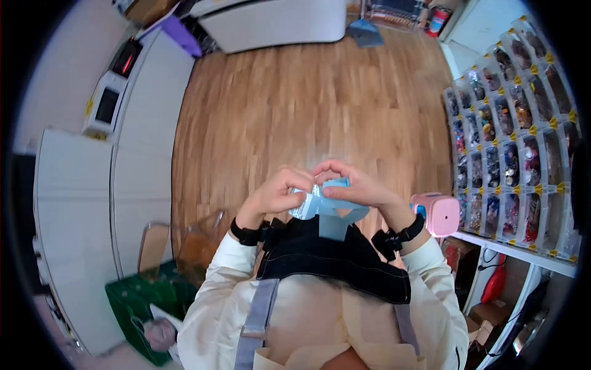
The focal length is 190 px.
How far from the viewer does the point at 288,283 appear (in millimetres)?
219

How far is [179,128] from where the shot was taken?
1486 mm

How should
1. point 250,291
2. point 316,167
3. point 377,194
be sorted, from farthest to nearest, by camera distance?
point 316,167
point 377,194
point 250,291

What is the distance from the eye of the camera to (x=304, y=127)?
1.33m

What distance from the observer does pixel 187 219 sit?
143.9 cm

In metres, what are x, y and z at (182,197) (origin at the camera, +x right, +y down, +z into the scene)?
(-1.042, 0.099, 1.456)

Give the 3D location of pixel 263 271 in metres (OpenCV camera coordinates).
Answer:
(-0.050, 0.121, 0.249)

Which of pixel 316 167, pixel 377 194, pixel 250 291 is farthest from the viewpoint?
pixel 316 167

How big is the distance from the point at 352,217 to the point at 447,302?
22.5 centimetres

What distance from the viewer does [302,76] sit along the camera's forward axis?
132.3 centimetres

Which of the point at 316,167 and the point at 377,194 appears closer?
the point at 377,194

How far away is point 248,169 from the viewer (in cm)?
139.1

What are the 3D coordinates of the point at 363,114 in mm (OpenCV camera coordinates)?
(472, -526, 1265)

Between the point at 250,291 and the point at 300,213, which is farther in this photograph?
the point at 300,213

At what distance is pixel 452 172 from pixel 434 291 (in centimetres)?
131.5

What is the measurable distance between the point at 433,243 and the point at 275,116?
1330mm

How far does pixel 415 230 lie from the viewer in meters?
0.29

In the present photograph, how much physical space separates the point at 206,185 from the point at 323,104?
113.7cm

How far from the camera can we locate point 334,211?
310 mm

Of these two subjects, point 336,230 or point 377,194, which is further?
point 336,230

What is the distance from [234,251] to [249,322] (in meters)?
0.18

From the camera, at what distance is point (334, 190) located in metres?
0.29

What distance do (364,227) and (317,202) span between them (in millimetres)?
1059
